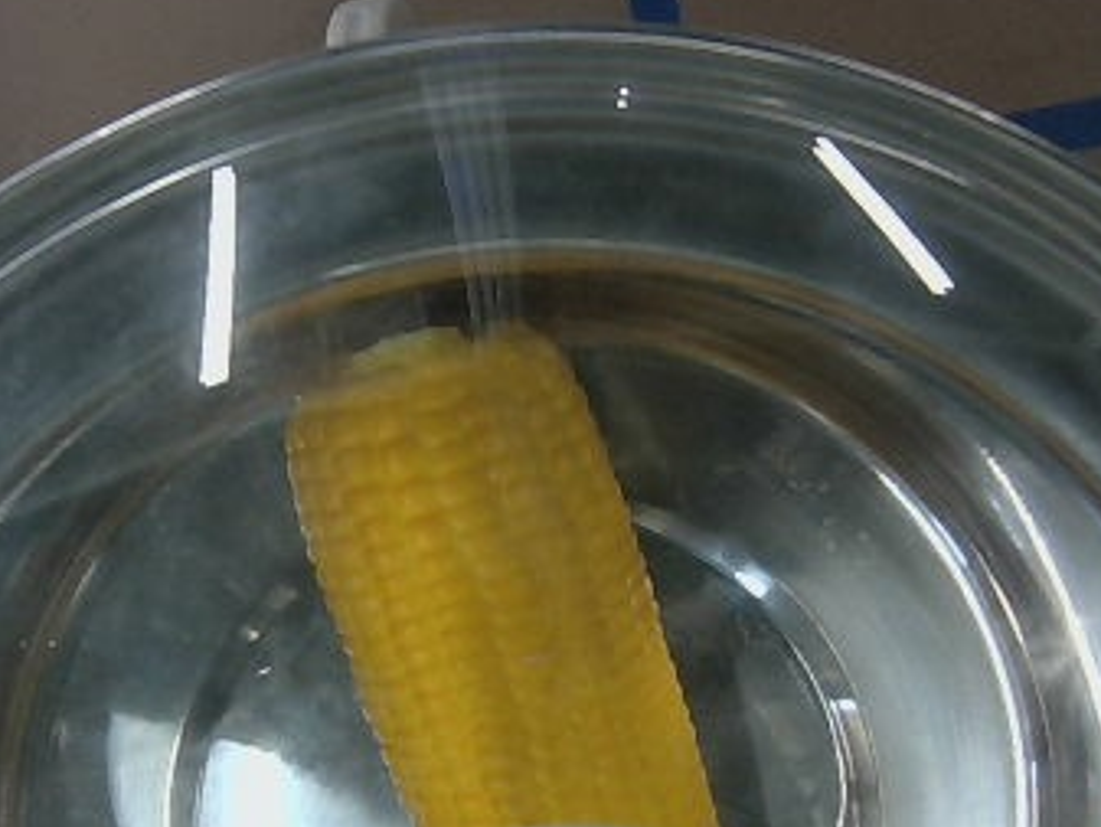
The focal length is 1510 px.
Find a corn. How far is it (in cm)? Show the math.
Location: (491, 609)
Opposite edges: (351, 661), (648, 570)
Apparent span = √((648 - 351)² + (661 - 570)²) = 311 px
True span ≈ 5.0 cm
Distance from the camera = focal length × true span / apparent span = 1510 × 5.0 / 311 = 24.3 cm
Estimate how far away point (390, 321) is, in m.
0.219
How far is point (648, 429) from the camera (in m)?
0.271
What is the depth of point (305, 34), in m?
0.310
